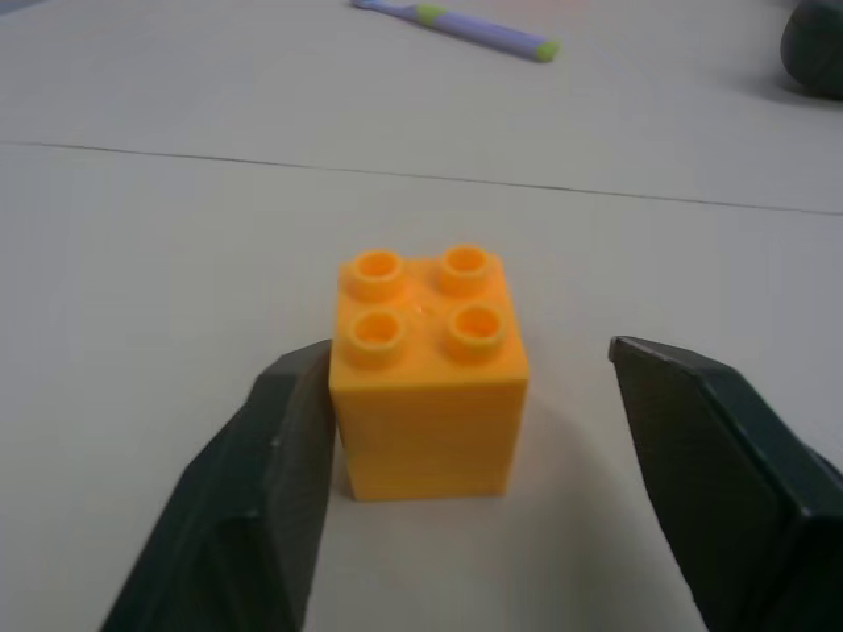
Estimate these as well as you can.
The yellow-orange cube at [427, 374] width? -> 31 mm
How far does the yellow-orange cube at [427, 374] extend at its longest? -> 48 mm
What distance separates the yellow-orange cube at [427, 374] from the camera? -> 81 mm
